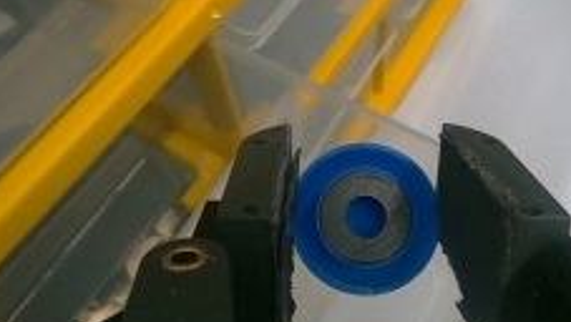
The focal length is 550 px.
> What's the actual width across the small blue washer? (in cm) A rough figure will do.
2 centimeters
